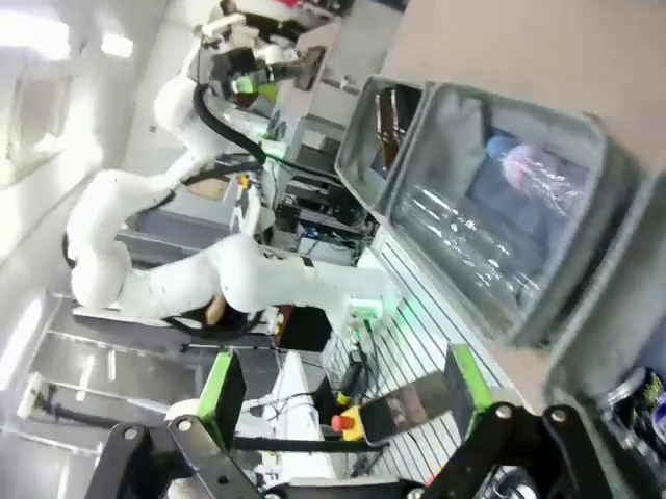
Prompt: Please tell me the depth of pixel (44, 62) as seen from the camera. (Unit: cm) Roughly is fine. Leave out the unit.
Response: 181

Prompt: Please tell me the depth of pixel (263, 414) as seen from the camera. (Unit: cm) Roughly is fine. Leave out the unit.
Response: 121

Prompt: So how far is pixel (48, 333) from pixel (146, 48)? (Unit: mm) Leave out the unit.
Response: 3796

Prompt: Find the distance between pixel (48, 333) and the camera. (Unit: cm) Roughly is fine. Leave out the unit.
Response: 267

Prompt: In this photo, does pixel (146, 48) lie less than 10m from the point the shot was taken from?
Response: Yep.

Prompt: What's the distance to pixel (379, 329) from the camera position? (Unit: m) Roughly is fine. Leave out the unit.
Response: 0.90

